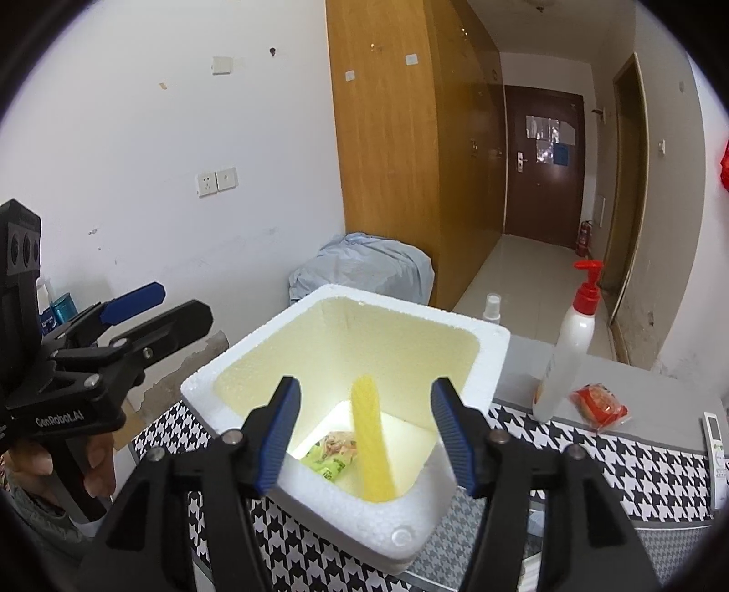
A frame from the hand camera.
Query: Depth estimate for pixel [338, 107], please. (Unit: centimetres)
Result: 123.1
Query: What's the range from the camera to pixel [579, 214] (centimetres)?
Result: 256.9
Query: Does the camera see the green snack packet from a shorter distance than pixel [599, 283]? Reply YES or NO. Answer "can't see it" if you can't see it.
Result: YES.
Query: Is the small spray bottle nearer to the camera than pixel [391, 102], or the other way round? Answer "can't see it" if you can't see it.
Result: small spray bottle
